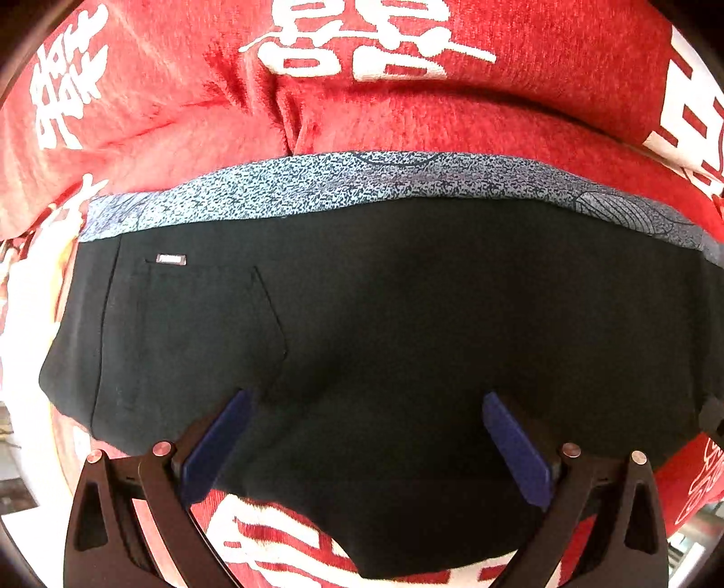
Is the red blanket near x=189, y=104 more distant from the camera than 2 in?
yes
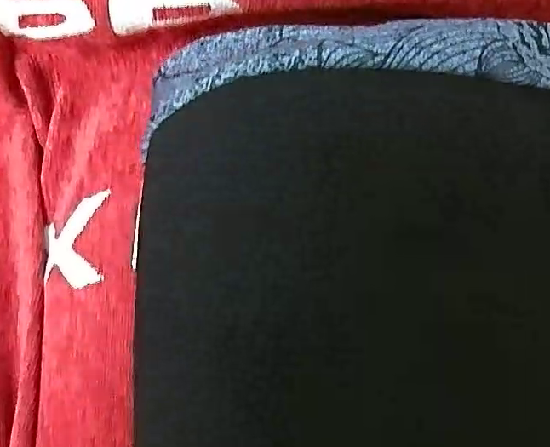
Is the black pants near x=456, y=340 more distant from the camera than 2.4 in?
yes
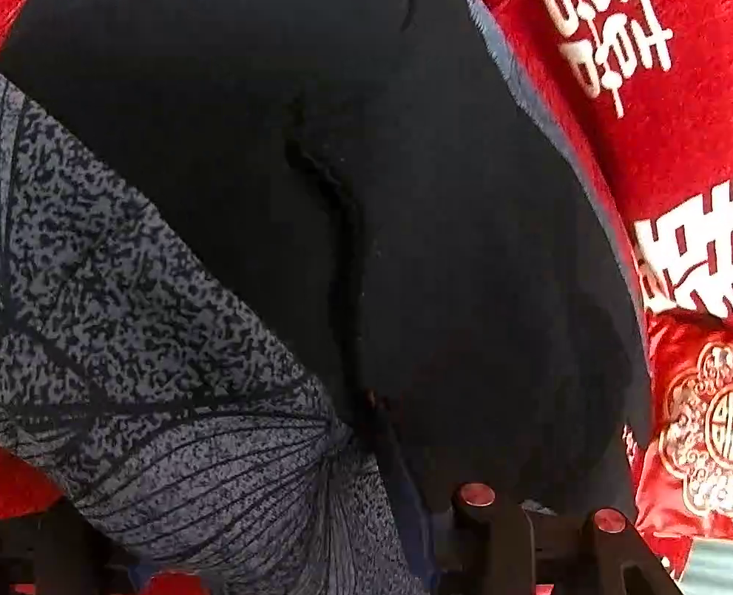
Is pixel x=127, y=548 more distant from the camera than 2 in?
yes
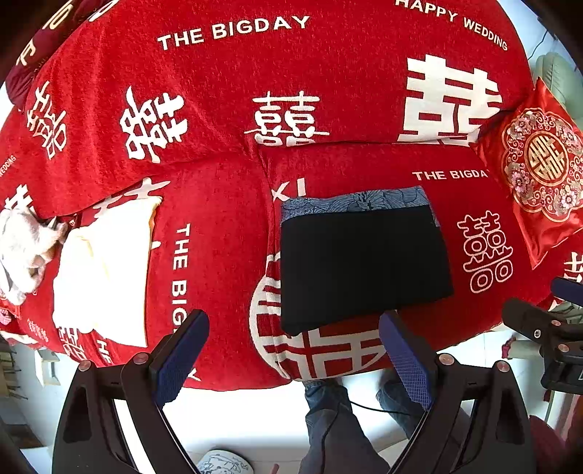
Is the cream-white folded cloth near x=106, y=270 more distant from the camera than 9 in?
yes
